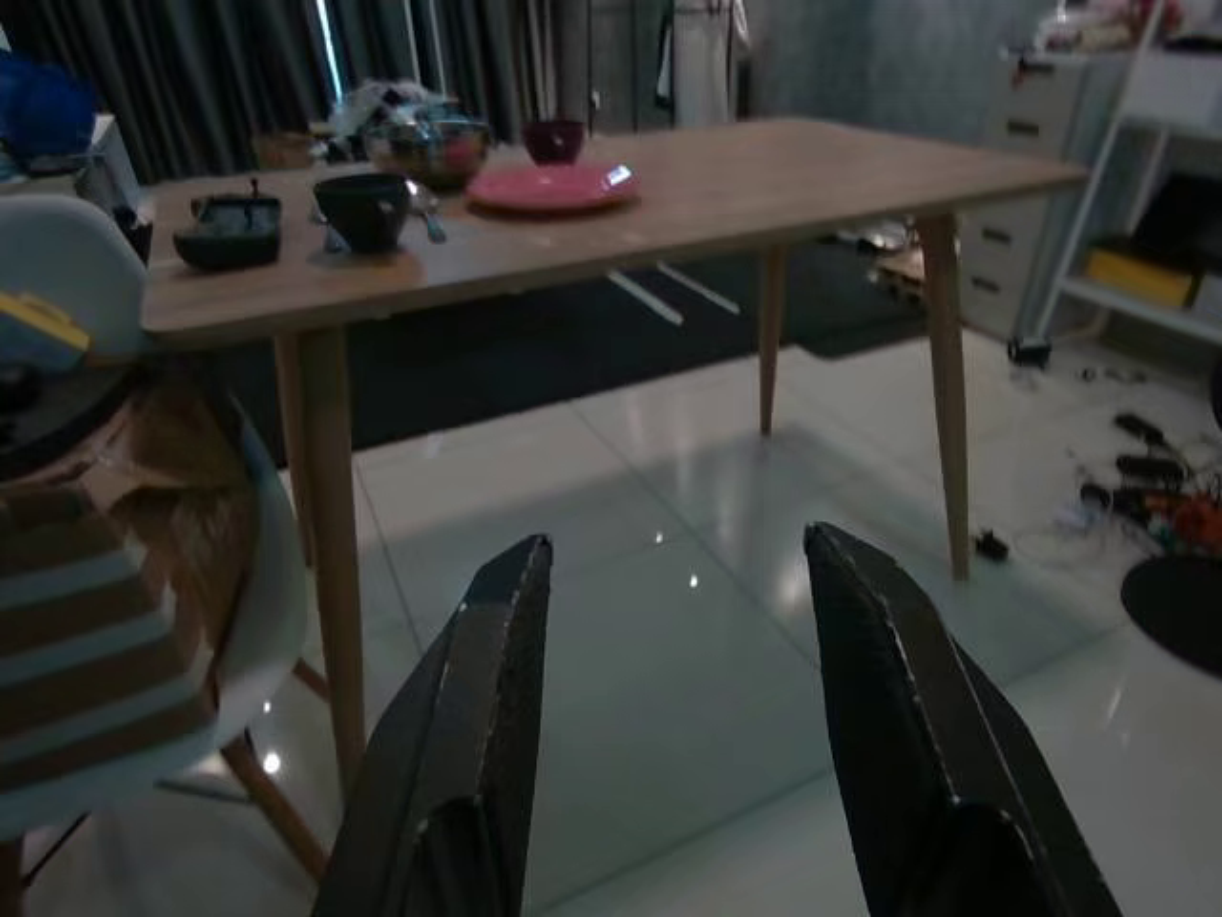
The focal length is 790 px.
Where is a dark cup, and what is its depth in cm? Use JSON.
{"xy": [367, 209], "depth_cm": 75.0}
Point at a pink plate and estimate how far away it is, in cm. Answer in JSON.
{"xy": [587, 186], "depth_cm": 96.2}
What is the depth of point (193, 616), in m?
0.623
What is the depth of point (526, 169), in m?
1.015
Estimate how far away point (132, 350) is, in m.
0.822
